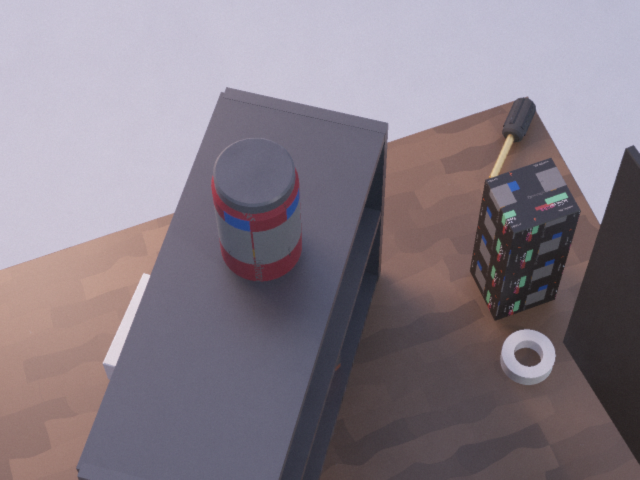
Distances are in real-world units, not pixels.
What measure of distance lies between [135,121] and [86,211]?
0.679 ft

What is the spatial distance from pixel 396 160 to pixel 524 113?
164 mm

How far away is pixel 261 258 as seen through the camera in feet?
3.92

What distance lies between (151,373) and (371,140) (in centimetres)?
31.0

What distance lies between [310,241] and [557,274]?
0.36 m

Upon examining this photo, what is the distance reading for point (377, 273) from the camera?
5.116 feet

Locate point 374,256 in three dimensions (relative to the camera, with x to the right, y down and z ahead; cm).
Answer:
(6.0, 1.8, 152.7)

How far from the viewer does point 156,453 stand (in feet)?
3.80

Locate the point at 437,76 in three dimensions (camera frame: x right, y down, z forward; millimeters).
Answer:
(220, -307, 2589)

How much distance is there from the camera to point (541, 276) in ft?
4.89

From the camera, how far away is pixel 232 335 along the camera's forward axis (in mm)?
1212

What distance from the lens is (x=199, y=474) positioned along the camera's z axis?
1.15 metres

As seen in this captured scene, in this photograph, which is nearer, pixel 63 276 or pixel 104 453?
pixel 104 453

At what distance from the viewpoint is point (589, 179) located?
247.2cm

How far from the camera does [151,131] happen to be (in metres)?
2.54

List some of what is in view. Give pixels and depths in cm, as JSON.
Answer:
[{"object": "jar", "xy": [257, 209], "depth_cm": 112.9}]

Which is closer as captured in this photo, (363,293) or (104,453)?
(104,453)

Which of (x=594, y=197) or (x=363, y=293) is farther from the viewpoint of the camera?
(x=594, y=197)
